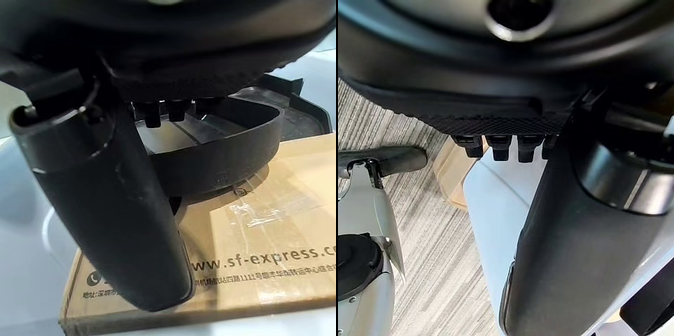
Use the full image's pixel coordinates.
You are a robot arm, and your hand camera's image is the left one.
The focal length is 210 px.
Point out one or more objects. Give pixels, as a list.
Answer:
- cardboard box [283,231]

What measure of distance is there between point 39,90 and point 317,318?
13.8 centimetres

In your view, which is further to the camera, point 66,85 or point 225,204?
point 225,204

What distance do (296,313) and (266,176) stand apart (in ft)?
0.307

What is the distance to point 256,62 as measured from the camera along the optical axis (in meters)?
0.056

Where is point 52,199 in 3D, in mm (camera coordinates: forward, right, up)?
(59, -33, -9)

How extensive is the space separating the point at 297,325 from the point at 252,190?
0.274ft

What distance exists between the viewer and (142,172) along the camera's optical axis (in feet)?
0.209

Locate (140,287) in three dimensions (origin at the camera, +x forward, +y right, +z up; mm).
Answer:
(81, -11, -46)

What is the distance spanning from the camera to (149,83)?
62mm

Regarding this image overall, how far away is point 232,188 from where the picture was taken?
16.3 cm

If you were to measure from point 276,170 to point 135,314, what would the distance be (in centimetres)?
14.3

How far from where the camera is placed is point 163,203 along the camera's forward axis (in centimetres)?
7.4

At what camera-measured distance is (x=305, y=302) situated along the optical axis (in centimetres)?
10.2

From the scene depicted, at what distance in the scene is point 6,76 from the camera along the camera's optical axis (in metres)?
0.048

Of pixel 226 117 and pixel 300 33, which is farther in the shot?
pixel 226 117

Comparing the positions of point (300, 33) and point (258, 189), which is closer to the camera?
point (300, 33)

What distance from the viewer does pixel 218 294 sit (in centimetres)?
10.5
